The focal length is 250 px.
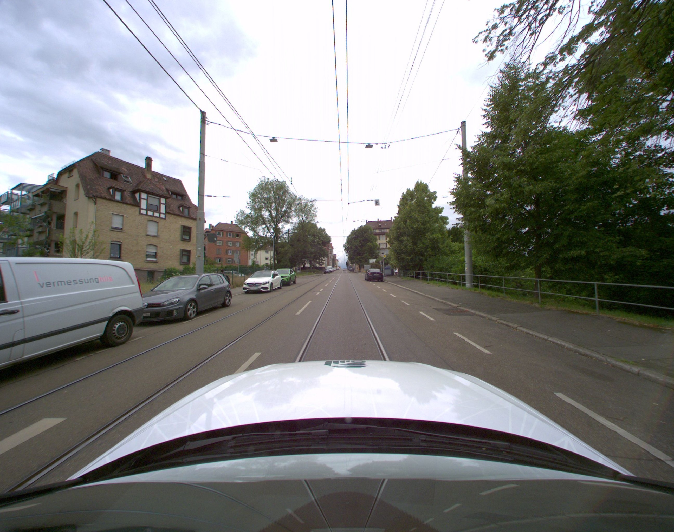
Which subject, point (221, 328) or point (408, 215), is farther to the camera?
point (408, 215)

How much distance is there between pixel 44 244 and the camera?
29.7 m

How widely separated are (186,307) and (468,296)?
11.7m

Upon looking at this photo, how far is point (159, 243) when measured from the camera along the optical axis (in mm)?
31233

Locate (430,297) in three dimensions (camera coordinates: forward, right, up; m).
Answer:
(13.02, 4.59, -1.69)

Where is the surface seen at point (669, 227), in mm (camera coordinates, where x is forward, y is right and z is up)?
(9896, 12850, 1432)

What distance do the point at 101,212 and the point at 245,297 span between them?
80.6ft

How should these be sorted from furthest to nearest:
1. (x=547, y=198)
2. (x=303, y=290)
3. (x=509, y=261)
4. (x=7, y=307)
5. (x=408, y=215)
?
(x=408, y=215) > (x=303, y=290) > (x=509, y=261) > (x=547, y=198) > (x=7, y=307)

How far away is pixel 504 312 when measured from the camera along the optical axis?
322 inches

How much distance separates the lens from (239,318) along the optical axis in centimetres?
776

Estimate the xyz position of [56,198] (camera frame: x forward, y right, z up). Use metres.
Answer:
(29.97, -33.91, 7.70)

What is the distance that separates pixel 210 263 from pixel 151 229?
42077 mm

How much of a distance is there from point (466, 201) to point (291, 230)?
5025 centimetres

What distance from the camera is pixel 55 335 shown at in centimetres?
423

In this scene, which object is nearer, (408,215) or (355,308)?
(355,308)

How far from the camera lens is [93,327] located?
191 inches

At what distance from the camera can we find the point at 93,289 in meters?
4.91

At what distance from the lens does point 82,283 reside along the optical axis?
187 inches

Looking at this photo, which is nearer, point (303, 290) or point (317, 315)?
point (317, 315)

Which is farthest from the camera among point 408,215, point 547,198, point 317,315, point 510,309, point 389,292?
point 408,215

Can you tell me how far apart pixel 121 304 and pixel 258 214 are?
47.6 m

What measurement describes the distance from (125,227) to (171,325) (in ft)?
95.3

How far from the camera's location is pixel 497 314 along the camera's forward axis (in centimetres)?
780
